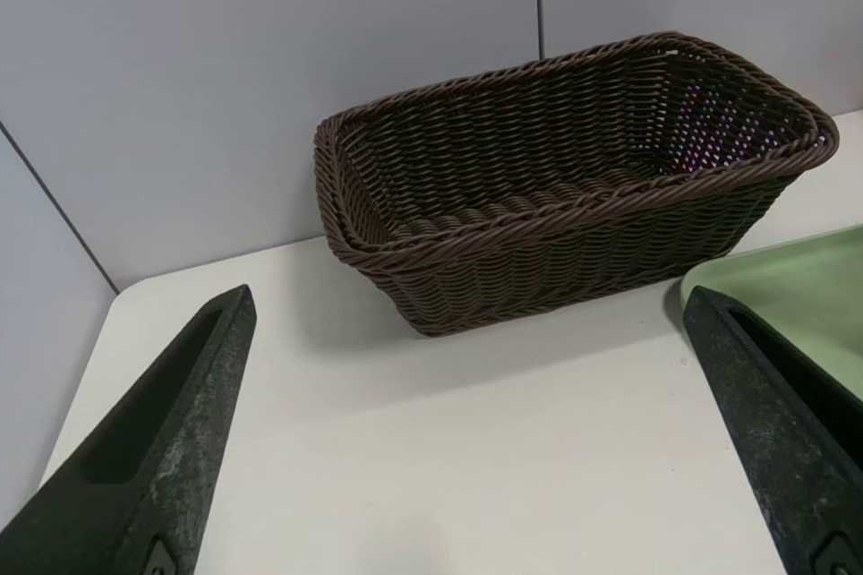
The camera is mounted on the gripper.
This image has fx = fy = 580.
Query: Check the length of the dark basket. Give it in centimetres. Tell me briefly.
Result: It's about 29.0 cm long.
